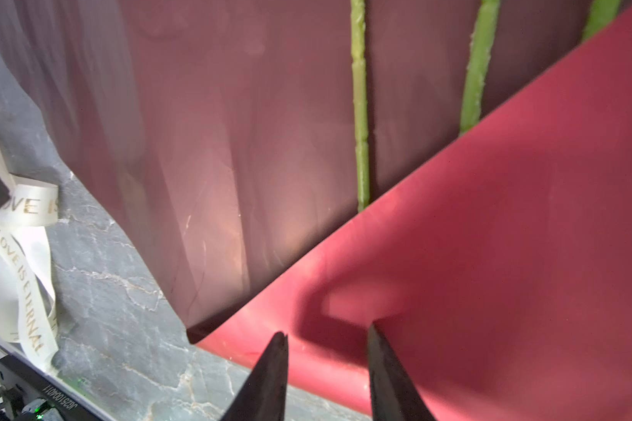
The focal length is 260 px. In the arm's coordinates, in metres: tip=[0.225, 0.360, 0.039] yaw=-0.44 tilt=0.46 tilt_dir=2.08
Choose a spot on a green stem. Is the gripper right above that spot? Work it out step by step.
Green stem: pixel (483, 36)
Where the gripper would land: (335, 322)
Error right in the image ≈ 0.043 m
Error up in the image ≈ 0.098 m
Image right, in the arm's axes = (cos(yaw), sin(yaw)) = (cos(-0.44), sin(-0.44)) = (0.905, -0.426)
Image up, in the arm's axes = (-sin(yaw), cos(yaw)) = (0.426, 0.905)
Move = error right * image right + error up * image up = 0.043 * (0.905, -0.426) + 0.098 * (0.426, 0.905) = (0.081, 0.070) m
New position = tip + move = (0.225, 0.360) + (0.081, 0.070) = (0.306, 0.430) m
Length of the move = sqrt(0.081^2 + 0.070^2) = 0.107 m
Lined up (within 0.02 m)? 0.107 >= 0.02, so no
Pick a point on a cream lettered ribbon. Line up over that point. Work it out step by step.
Cream lettered ribbon: pixel (30, 193)
Where the gripper would land: (335, 322)
Error right in the image ≈ -0.218 m
Error up in the image ≈ 0.036 m
Image right, in the arm's axes = (cos(yaw), sin(yaw)) = (cos(-0.44), sin(-0.44)) = (0.905, -0.426)
Image up, in the arm's axes = (-sin(yaw), cos(yaw)) = (0.426, 0.905)
Move = error right * image right + error up * image up = -0.218 * (0.905, -0.426) + 0.036 * (0.426, 0.905) = (-0.182, 0.125) m
New position = tip + move = (0.225, 0.360) + (-0.182, 0.125) = (0.043, 0.485) m
Length of the move = sqrt((-0.182)^2 + 0.125^2) = 0.221 m
Lined up before moving (within 0.02 m)? 0.221 >= 0.02, so no
